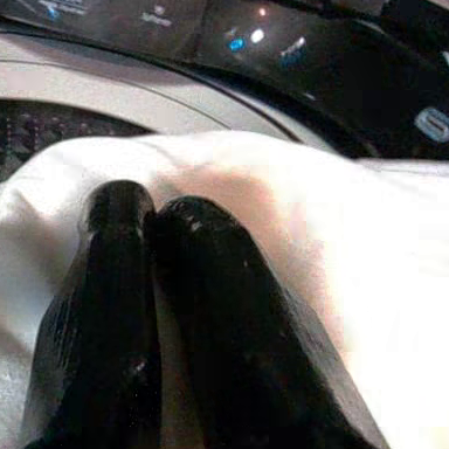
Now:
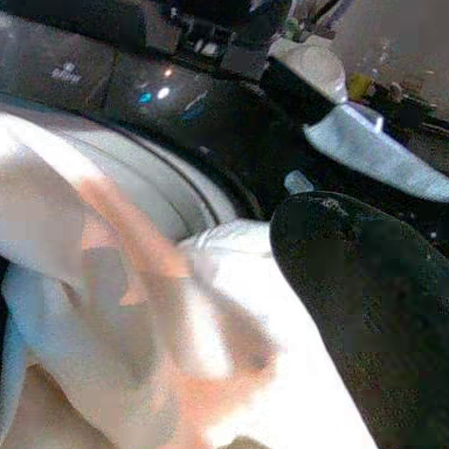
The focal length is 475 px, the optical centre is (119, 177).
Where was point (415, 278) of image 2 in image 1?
on the gripper
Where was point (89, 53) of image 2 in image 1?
out of view
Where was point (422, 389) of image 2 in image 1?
on the gripper
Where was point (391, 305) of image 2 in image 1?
on the gripper
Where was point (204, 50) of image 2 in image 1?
out of view
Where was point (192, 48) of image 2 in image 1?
out of view
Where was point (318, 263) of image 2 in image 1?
on the gripper
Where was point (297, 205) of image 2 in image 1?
on the gripper
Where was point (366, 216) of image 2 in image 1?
on the gripper
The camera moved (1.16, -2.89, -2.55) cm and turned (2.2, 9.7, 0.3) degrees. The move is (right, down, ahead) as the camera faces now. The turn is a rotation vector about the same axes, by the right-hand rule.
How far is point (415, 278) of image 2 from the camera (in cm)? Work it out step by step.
Same point in image 1: it moves with the camera, so can't triangulate
Estimated depth ≈ 6.6 cm
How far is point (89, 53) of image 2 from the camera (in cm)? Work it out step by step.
Same point in image 1: out of view, so can't triangulate
Estimated depth ≈ 47.1 cm
